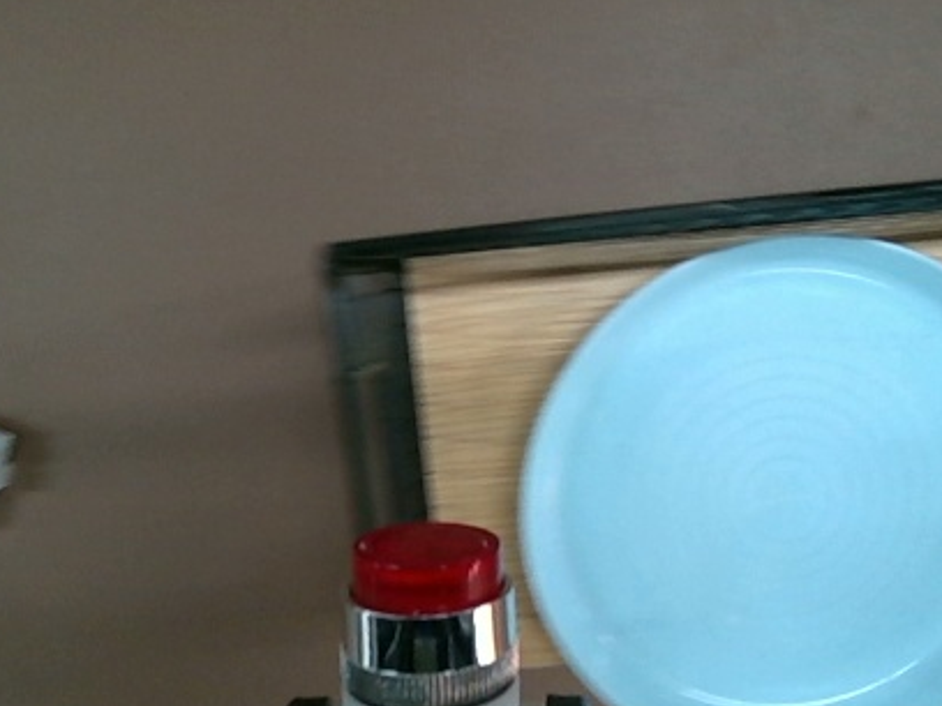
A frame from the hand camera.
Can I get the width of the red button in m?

My estimate is 0.022 meters.

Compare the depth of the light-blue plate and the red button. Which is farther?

It would be the light-blue plate.

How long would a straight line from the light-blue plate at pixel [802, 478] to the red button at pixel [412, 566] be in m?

The distance is about 0.218 meters.

